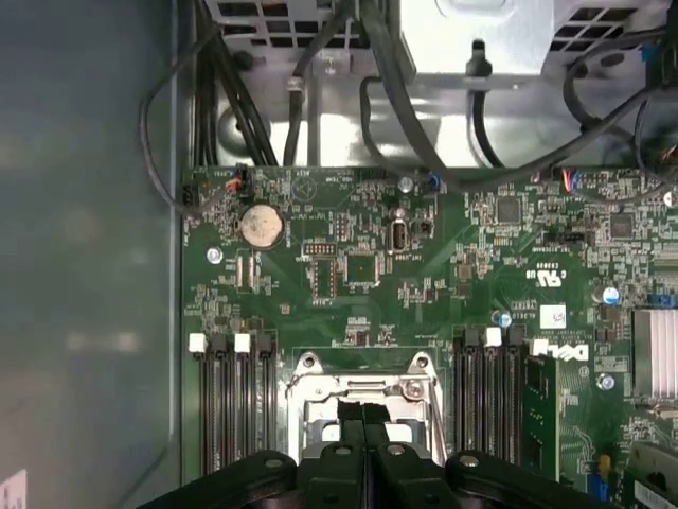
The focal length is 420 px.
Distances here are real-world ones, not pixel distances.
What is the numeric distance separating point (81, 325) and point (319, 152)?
0.143 meters

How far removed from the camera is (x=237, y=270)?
210mm

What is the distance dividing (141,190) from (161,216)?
2.2 centimetres

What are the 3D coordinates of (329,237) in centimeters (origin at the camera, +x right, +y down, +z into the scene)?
(-0.4, -1.2, 21.2)

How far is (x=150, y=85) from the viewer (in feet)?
0.590

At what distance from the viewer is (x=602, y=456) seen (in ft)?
0.673

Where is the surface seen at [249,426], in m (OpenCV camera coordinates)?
(-0.043, 0.082, 0.207)

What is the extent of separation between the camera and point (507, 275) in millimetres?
213

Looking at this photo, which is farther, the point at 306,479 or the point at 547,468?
the point at 547,468

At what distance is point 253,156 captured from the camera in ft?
0.723

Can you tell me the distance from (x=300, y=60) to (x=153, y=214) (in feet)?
0.365

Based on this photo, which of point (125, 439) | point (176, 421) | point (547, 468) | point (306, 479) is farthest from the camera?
point (176, 421)

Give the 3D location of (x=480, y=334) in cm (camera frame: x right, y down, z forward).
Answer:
(6.8, 3.5, 19.8)

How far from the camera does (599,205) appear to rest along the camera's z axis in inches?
8.44

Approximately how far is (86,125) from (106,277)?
0.050 meters

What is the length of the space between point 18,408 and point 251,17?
0.581 feet

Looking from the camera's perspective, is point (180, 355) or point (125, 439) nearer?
point (125, 439)

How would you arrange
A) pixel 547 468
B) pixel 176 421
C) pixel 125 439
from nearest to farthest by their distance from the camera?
pixel 125 439, pixel 547 468, pixel 176 421

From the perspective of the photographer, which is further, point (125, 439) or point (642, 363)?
point (642, 363)

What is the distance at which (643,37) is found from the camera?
7.95 inches

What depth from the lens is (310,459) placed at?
112 mm

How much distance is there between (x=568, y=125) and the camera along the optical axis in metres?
0.229
